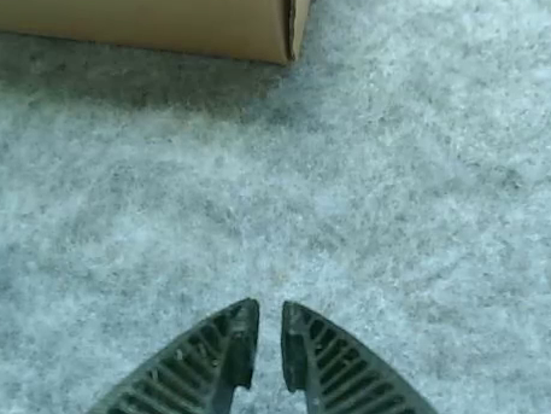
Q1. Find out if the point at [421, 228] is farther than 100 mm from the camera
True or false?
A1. True.

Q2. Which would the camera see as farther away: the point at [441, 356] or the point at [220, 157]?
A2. The point at [220, 157] is farther.

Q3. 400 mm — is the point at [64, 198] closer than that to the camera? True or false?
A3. True.

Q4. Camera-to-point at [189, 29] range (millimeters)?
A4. The camera is 168 mm from the point at [189, 29].

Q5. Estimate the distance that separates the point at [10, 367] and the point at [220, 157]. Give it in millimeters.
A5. Approximately 85 mm.

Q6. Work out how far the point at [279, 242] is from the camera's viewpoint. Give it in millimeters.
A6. Close to 161 mm.

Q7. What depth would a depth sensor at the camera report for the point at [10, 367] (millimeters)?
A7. I'd say 157 mm.

